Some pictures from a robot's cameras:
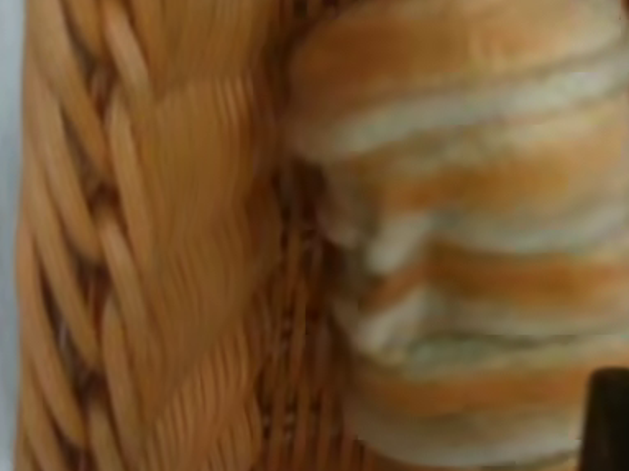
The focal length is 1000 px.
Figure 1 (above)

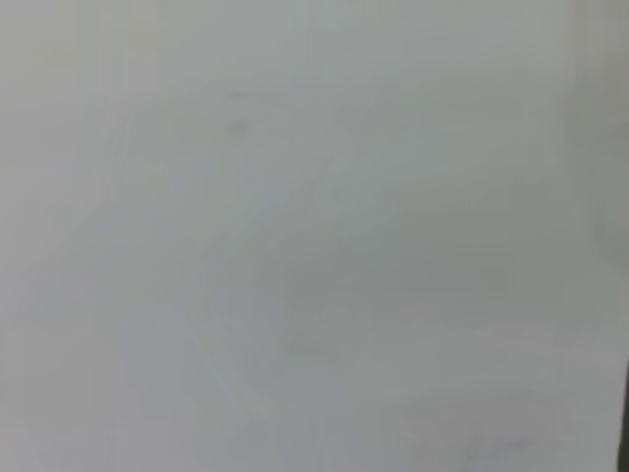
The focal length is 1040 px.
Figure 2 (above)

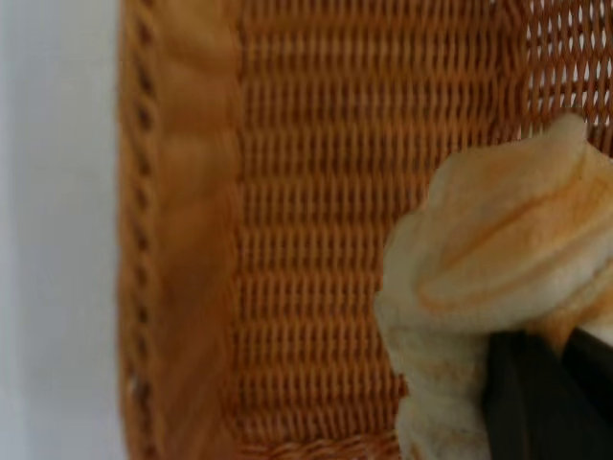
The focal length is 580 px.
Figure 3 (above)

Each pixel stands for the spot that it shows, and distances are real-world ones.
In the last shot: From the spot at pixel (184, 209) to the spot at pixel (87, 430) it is 15.4 centimeters.
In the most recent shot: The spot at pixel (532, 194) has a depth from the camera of 11.1 centimeters.
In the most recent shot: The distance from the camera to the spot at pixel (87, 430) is 31.1 centimeters.
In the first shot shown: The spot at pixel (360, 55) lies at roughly 17.6 centimeters from the camera.
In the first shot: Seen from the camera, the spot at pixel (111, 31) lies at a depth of 13.3 centimeters.
